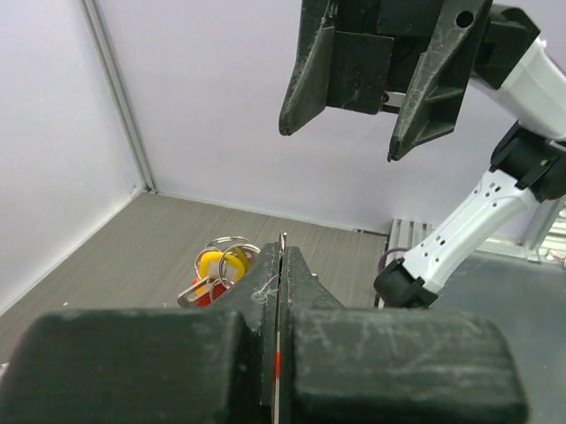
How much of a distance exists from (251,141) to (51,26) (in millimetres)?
476

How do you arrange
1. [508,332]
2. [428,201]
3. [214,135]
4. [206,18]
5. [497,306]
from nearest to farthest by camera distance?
[508,332]
[497,306]
[206,18]
[428,201]
[214,135]

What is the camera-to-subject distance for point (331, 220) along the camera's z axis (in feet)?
2.871

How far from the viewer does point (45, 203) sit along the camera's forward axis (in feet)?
2.513

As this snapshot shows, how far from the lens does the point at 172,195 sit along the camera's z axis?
100.0 cm

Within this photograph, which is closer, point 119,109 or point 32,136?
point 32,136

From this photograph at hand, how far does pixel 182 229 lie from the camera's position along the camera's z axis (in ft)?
2.862

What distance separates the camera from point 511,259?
0.735 meters

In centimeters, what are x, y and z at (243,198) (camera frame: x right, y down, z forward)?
(-10.9, -4.2, 95.3)

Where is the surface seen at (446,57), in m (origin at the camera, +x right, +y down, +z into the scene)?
(0.082, -0.078, 0.172)

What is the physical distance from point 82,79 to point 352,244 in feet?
2.402

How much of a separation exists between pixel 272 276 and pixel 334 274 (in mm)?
644

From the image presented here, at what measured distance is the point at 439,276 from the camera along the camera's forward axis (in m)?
0.501

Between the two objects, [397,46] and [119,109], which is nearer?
[397,46]

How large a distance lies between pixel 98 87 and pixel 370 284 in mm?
787

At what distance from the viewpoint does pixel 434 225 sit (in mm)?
826

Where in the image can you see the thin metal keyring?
(284, 238)

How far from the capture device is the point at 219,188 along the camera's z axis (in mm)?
980
